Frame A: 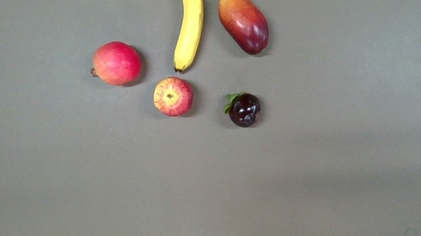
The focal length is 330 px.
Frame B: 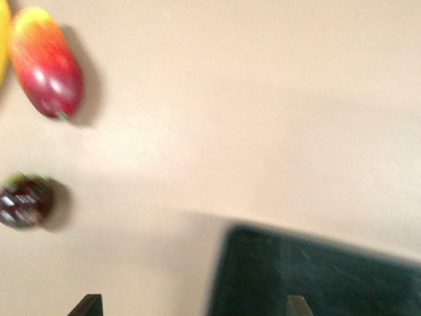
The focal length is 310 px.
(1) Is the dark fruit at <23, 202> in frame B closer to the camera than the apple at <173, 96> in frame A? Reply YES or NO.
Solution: YES.
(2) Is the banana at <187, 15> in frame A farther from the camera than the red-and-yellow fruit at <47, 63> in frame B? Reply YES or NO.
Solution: YES.
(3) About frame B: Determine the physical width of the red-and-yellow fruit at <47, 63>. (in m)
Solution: 0.06 meters.
